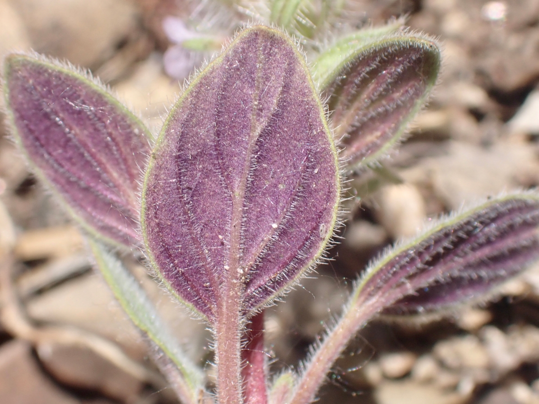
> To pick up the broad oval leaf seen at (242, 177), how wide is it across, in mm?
~12 mm
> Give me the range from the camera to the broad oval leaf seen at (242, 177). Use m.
~0.045 m
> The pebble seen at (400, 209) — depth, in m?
~0.068 m
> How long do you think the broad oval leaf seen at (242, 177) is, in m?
~0.018 m
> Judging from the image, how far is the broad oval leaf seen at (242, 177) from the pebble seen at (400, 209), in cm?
~2.6 cm
